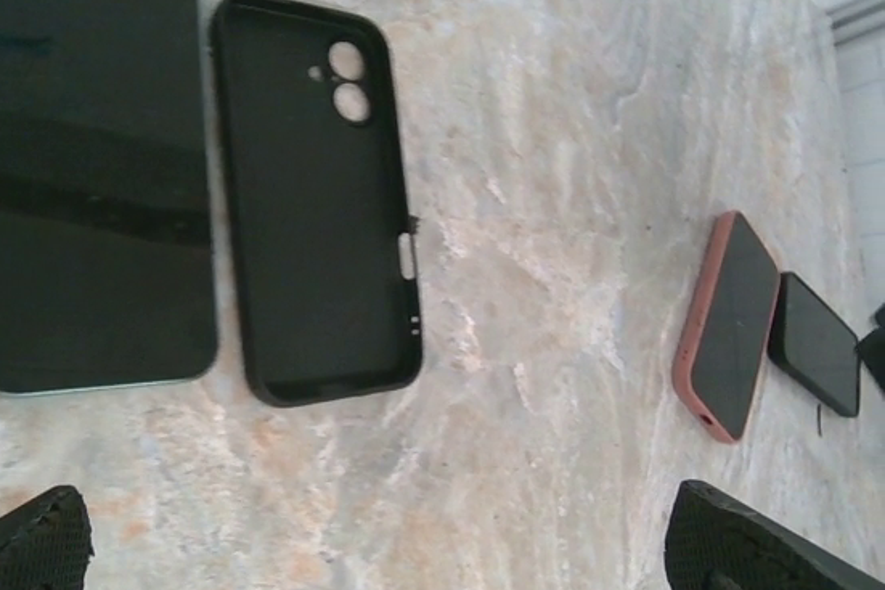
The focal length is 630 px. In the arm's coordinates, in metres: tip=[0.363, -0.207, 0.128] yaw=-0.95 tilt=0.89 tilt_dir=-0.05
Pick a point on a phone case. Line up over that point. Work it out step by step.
Phone case: at (315, 219)
Going straight down, the gripper lands at: (136, 467)
Error right in the image ≈ 0.061 m
Error up in the image ≈ 0.088 m
Image right, in the arm's axes = (cos(yaw), sin(yaw)) = (cos(-0.95), sin(-0.95)) = (0.582, -0.813)
Image up, in the arm's axes = (-sin(yaw), cos(yaw)) = (0.813, 0.582)
Move = error right × image right + error up × image up = 0.061 × (0.582, -0.813) + 0.088 × (0.813, 0.582) = (0.107, 0.002) m
New position = tip + move = (0.363, -0.207) + (0.107, 0.002) = (0.470, -0.205) m
Length of the move = √(0.107² + 0.002²) = 0.107 m
Lined up already (within 0.02 m)? 0.107 ≥ 0.02, so no
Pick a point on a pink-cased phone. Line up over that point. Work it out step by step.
Pink-cased phone: at (730, 323)
Going straight down, the gripper lands at: (136, 467)
Error right in the image ≈ 0.362 m
Error up in the image ≈ 0.068 m
Image right, in the arm's axes = (cos(yaw), sin(yaw)) = (cos(-0.95), sin(-0.95)) = (0.582, -0.813)
Image up, in the arm's axes = (-sin(yaw), cos(yaw)) = (0.813, 0.582)
Move = error right × image right + error up × image up = 0.362 × (0.582, -0.813) + 0.068 × (0.813, 0.582) = (0.266, -0.255) m
New position = tip + move = (0.363, -0.207) + (0.266, -0.255) = (0.629, -0.462) m
Length of the move = √(0.266² + (-0.255)²) = 0.368 m
Lined up already (within 0.02 m)? 0.368 ≥ 0.02, so no
